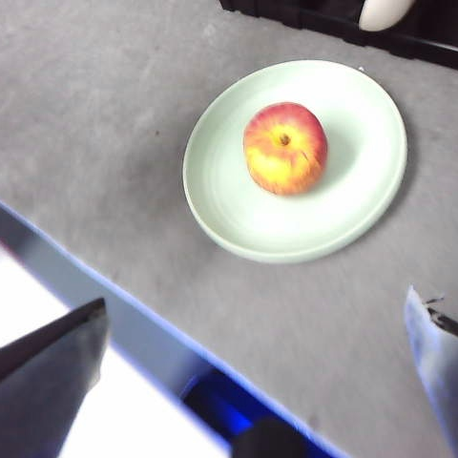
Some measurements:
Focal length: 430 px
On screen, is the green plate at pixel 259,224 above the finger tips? Yes
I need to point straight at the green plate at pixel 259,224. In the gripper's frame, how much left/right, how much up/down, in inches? Left: 0.1 inches and down: 2.5 inches
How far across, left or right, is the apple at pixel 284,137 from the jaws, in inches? Right: 0.8 inches
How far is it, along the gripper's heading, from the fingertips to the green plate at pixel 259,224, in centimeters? 24.4 centimeters
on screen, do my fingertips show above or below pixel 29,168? Below
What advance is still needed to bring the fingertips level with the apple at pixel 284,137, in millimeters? 227 millimeters
